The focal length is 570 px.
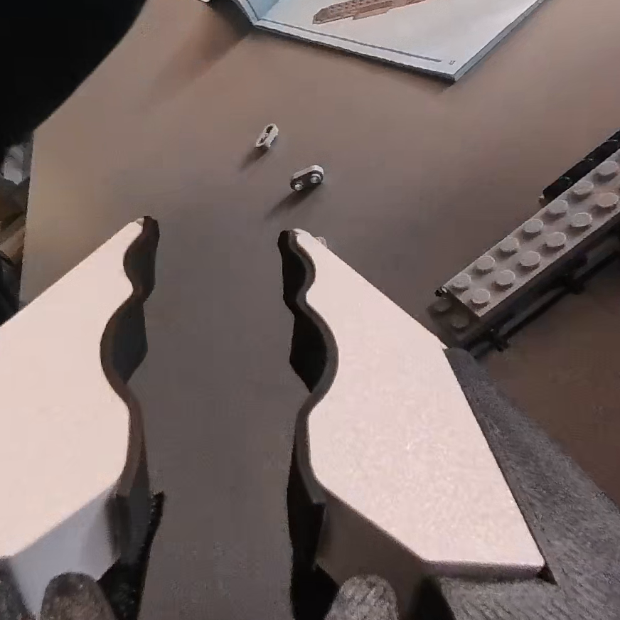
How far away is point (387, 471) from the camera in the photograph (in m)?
0.08

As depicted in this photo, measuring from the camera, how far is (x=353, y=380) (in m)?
0.09

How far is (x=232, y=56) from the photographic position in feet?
1.26

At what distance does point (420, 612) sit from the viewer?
0.229ft

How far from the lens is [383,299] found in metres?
0.11

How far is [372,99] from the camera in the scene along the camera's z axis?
0.891ft
